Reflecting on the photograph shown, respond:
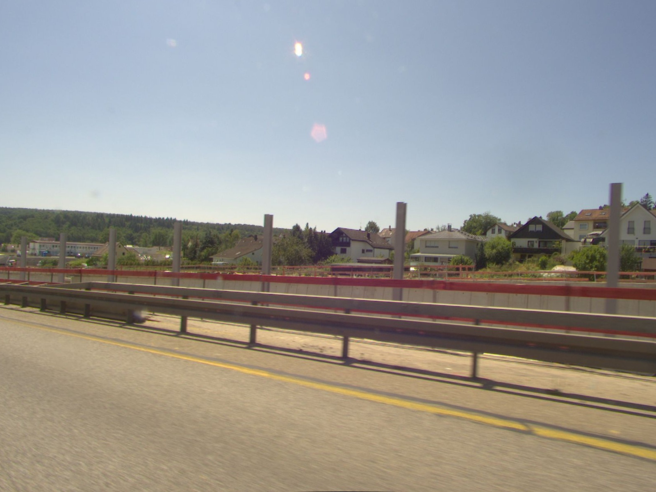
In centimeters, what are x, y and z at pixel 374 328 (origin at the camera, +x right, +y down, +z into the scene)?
(406, 685, 3462)

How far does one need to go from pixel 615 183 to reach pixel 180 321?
10.3 meters

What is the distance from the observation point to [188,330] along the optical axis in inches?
338

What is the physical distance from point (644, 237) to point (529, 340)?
52.4m

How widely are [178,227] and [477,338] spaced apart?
74.9ft

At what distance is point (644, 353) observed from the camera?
78.5 feet

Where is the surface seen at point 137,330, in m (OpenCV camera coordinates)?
(-3.97, 1.70, 8.59)

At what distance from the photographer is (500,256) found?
7007 cm

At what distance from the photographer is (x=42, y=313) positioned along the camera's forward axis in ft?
36.5

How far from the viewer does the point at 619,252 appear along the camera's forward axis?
323 inches

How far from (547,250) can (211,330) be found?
74783 millimetres

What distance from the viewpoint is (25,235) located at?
25.3 m

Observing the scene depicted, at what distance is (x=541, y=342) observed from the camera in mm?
27196

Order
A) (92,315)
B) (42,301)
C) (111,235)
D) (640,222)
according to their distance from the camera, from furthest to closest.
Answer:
(640,222)
(111,235)
(42,301)
(92,315)

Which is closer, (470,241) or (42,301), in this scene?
(42,301)

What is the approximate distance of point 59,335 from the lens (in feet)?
26.1

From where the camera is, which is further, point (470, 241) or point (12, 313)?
point (470, 241)

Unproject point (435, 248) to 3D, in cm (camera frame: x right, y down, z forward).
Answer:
(2121, 46, 7833)

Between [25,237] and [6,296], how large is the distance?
13493mm

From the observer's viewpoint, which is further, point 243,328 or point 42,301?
point 42,301

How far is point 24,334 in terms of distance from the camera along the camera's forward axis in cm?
811

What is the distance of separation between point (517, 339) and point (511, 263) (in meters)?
47.6

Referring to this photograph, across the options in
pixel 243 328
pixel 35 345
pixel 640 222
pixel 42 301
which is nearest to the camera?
pixel 35 345
